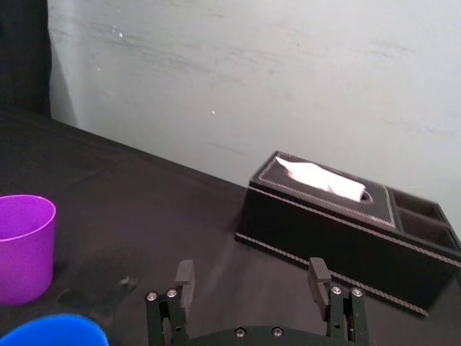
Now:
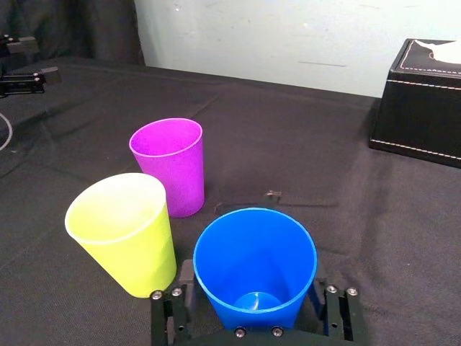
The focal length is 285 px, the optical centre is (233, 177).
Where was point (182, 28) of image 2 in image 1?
[101, 87]
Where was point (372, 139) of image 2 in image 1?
[237, 233]
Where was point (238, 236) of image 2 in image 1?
out of view
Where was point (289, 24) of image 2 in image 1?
[200, 109]
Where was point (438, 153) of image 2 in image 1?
[286, 254]
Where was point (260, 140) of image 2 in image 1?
[136, 220]
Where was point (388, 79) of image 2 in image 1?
[249, 186]
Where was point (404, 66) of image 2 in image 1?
[262, 178]
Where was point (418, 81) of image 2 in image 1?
[270, 192]
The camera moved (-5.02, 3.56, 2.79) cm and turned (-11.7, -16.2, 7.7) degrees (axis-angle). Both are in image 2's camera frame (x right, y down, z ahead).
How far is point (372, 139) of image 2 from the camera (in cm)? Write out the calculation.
In image 1: (237, 233)
Lens distortion: small
Without the rotation = (237, 233) rotated by (11.7, 16.2, -7.7) degrees = (323, 168)
Parallax in x = 323 - 372 = -49 px
Pixels from centre = 323 - 233 = 90 px
Depth = (focal length × move right - pixels from centre × move ahead) / parallax = (285 × (-5.02) - 90 × 2.79) / (-49) = (-1430.7 - 251.1) / (-49) = -1681.8 / (-49) = 34.3 cm
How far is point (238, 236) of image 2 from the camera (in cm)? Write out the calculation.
In image 1: out of view, so can't triangulate
Depth by eye ≈ 17.6 cm
